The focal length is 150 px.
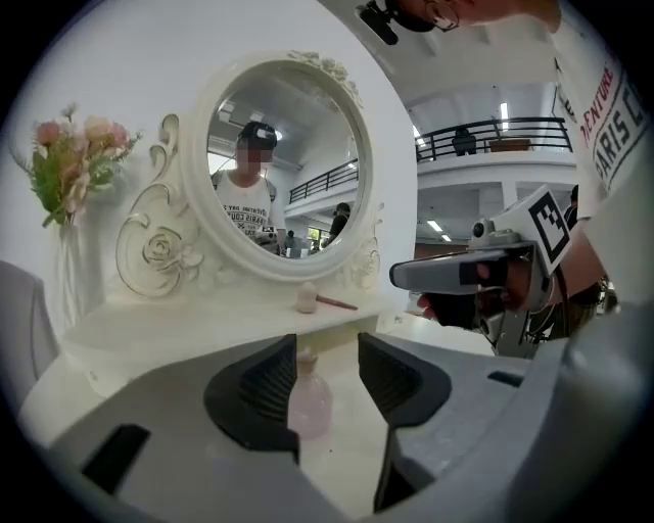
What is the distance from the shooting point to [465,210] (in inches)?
120.81

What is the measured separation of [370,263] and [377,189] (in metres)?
0.27

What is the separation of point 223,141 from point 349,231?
39.9cm

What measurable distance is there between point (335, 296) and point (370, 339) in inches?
14.28

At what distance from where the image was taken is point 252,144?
0.27 meters

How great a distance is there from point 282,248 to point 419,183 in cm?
319.4

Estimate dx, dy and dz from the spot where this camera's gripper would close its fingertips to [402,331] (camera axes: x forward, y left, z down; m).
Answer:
(0.314, -0.219, 0.165)

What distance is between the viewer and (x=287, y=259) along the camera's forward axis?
320mm

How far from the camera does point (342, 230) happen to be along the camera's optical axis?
0.48 meters

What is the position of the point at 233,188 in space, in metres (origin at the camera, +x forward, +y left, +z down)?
(0.262, 0.188, -0.143)

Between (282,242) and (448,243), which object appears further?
(448,243)

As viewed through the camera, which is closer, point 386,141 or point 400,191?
point 386,141

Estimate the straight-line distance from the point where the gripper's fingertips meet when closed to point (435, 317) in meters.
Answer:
0.13

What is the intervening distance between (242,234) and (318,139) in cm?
36.2

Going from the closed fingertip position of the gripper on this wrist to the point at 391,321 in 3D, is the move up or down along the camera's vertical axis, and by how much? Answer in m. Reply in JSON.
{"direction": "down", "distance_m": 0.127}

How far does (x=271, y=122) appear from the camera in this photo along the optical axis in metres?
0.29

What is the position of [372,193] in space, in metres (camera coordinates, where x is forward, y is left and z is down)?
(0.486, -0.149, -0.226)

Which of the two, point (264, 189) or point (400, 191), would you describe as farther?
point (400, 191)

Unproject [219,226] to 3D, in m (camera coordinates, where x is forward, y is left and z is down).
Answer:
(0.225, 0.183, -0.058)

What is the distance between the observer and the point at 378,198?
520 mm

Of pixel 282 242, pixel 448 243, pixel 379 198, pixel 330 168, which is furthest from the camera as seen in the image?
pixel 448 243

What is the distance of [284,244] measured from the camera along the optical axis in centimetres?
34.9

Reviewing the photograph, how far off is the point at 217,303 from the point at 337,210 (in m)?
0.39

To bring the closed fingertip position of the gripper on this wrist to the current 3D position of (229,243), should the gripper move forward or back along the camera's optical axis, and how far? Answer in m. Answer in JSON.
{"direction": "forward", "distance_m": 0.129}

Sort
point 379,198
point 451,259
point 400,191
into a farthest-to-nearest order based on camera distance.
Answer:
point 400,191 → point 379,198 → point 451,259

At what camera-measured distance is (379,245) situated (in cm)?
54.9

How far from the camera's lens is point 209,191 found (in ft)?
0.69
